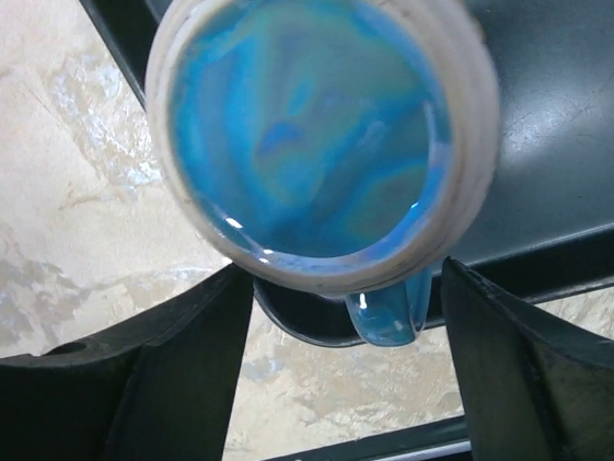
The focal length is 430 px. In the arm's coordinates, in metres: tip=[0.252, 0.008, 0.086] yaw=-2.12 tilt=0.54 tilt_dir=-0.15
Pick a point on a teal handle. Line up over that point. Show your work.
Teal handle: pixel (374, 315)
Going straight down, the gripper lands at: (383, 198)
Gap right in the image ≈ 0.013 m, after correcting for the viewing angle (in raw pixels, the point is left of the landing spot)
Gap up in the image ≈ -0.005 m
Image right, in the arm's axes = (cos(yaw), sin(yaw)) = (cos(-2.12), sin(-2.12)) = (-0.522, -0.853)
Image up, in the arm's axes = (-sin(yaw), cos(yaw)) = (0.853, -0.522)
Move = gap right × image right + gap up × image up = 0.013 × (-0.522, -0.853) + (-0.005) × (0.853, -0.522) = (-0.011, -0.008) m
New position = tip + move = (0.252, 0.008) + (-0.011, -0.008) = (0.241, 0.000) m
Distance to move = √((-0.011)² + (-0.008)²) = 0.014 m
Lined up to begin with (within 0.02 m)? 0.014 < 0.02, so yes
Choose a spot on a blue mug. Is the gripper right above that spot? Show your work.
Blue mug: pixel (323, 101)
Going straight down, the gripper lands at: (383, 198)
Gap right in the image ≈ 0.004 m
Gap up in the image ≈ 0.060 m
Image right, in the arm's axes = (cos(yaw), sin(yaw)) = (cos(-2.12), sin(-2.12)) = (-0.522, -0.853)
Image up, in the arm's axes = (-sin(yaw), cos(yaw)) = (0.853, -0.522)
Move = gap right × image right + gap up × image up = 0.004 × (-0.522, -0.853) + 0.060 × (0.853, -0.522) = (0.049, -0.035) m
New position = tip + move = (0.252, 0.008) + (0.049, -0.035) = (0.301, -0.027) m
Distance to move = √(0.049² + (-0.035)²) = 0.060 m
Lined up (within 0.02 m)? 0.060 ≥ 0.02, so no
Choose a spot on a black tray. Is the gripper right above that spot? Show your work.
Black tray: pixel (588, 25)
Going straight down, the gripper lands at: (383, 198)
Gap right in the image ≈ 0.082 m
Gap up in the image ≈ 0.079 m
Image right, in the arm's axes = (cos(yaw), sin(yaw)) = (cos(-2.12), sin(-2.12)) = (-0.522, -0.853)
Image up, in the arm's axes = (-sin(yaw), cos(yaw)) = (0.853, -0.522)
Move = gap right × image right + gap up × image up = 0.082 × (-0.522, -0.853) + 0.079 × (0.853, -0.522) = (0.025, -0.111) m
New position = tip + move = (0.252, 0.008) + (0.025, -0.111) = (0.277, -0.103) m
Distance to move = √(0.025² + (-0.111)²) = 0.114 m
Lined up (within 0.02 m)? 0.114 ≥ 0.02, so no
